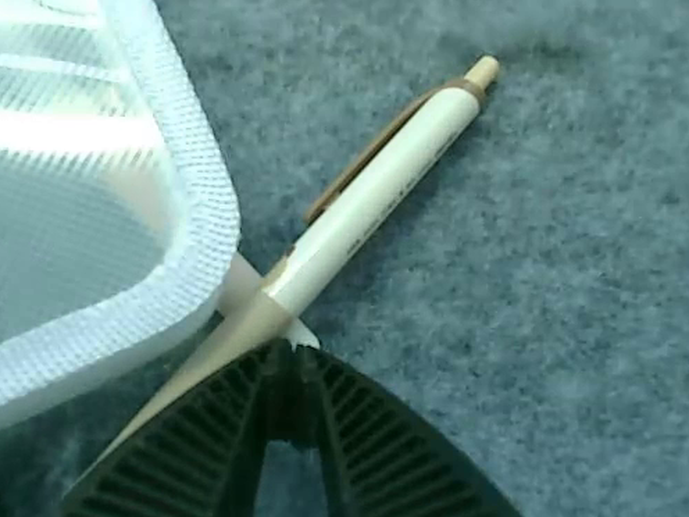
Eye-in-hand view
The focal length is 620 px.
Input: How far does the camera sit from the cream pen near column 356, row 202? Use a full sentence.
Output: The camera sees the cream pen near column 356, row 202 at a depth of 132 mm.
Input: How far does the camera sit from the spot at pixel column 74, row 234? Use a full sentence.
Output: The camera sees the spot at pixel column 74, row 234 at a depth of 141 mm.
Input: How far does the camera sit from the spot at pixel column 514, row 14? Use a full sentence.
Output: The camera sees the spot at pixel column 514, row 14 at a depth of 151 mm.
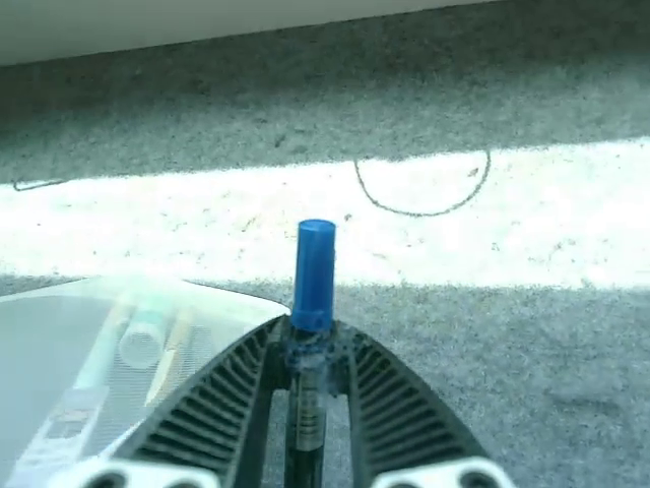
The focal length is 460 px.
Input: How far does the camera sit from the spot at pixel column 209, row 243? Use a full sentence.
Output: The camera sees the spot at pixel column 209, row 243 at a depth of 326 mm.
Input: How far does the camera sit from the blue pen near column 313, row 280? Use a full sentence.
Output: The camera sees the blue pen near column 313, row 280 at a depth of 114 mm.
Input: How far does the camera sit from the pouch near column 92, row 356? Use a full sentence.
Output: The camera sees the pouch near column 92, row 356 at a depth of 278 mm.
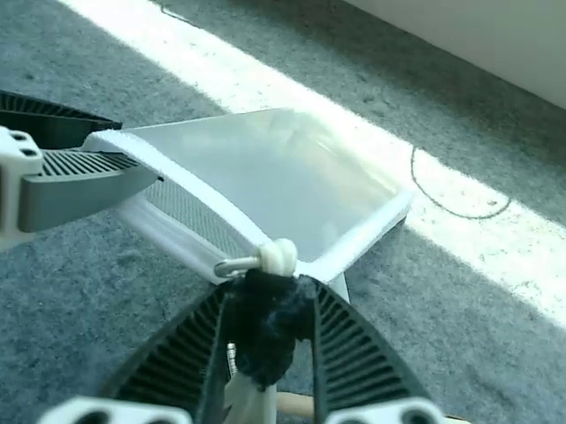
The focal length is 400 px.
Input: How far does the camera sit from the spot at pixel column 525, row 51? Use a full sentence.
Output: The camera sees the spot at pixel column 525, row 51 at a depth of 410 mm.
Input: How far does the camera sit from the carpet near column 98, row 292? Use a full sentence.
Output: The camera sees the carpet near column 98, row 292 at a depth of 253 mm.
Input: How far does the camera sit from the spot at pixel column 303, row 360? Use a full sentence.
Output: The camera sees the spot at pixel column 303, row 360 at a depth of 248 mm.
